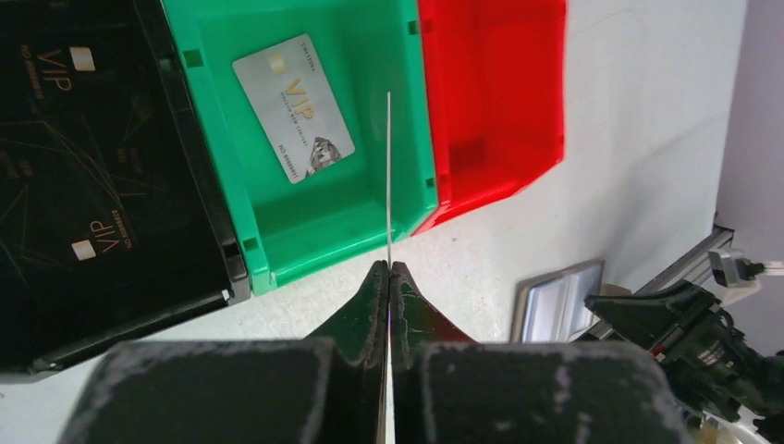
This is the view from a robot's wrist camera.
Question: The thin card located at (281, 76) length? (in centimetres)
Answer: 8.5

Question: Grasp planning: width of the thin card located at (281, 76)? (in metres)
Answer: 0.053

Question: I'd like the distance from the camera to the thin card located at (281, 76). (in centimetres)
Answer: 25.8

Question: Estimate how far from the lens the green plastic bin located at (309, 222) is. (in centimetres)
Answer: 29.3

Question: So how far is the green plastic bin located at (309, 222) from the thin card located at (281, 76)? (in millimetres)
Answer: 102

